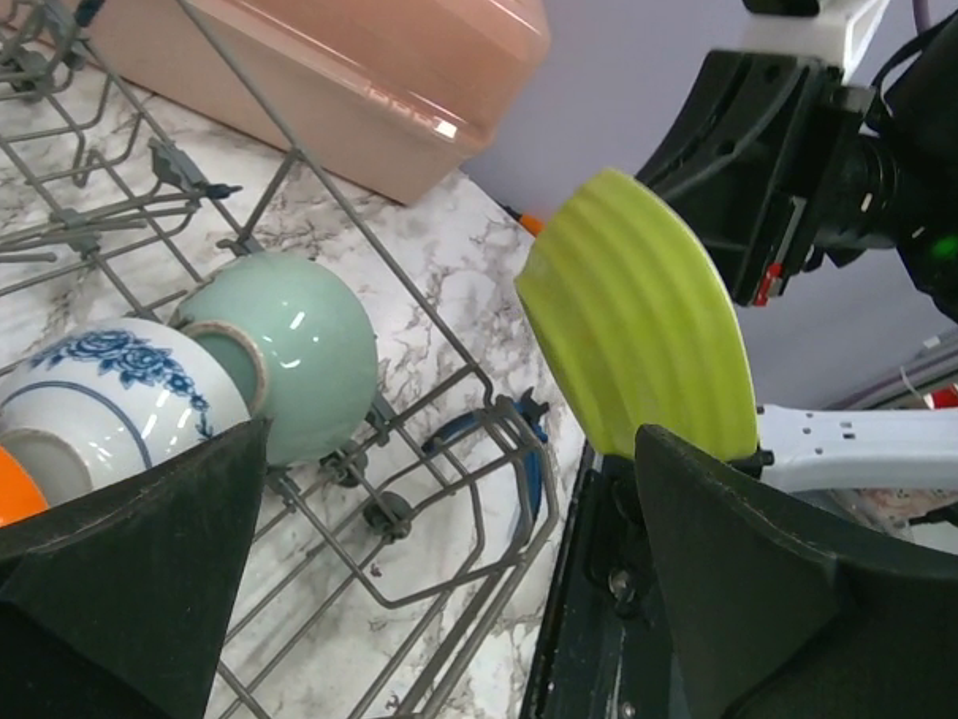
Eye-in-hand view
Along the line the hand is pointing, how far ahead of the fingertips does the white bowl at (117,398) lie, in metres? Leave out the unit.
0.060

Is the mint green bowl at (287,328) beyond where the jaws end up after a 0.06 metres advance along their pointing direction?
yes

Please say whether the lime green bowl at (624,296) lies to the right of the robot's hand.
yes

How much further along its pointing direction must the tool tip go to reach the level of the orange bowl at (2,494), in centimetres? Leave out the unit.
1.6

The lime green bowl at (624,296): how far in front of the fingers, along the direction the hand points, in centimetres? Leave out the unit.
5.0

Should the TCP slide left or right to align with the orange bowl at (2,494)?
left

